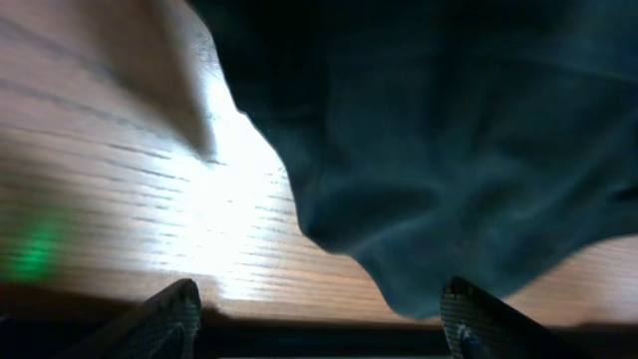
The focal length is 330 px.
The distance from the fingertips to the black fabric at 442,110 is 3 in.
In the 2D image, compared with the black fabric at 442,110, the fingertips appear lower.
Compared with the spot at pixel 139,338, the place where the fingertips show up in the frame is higher.
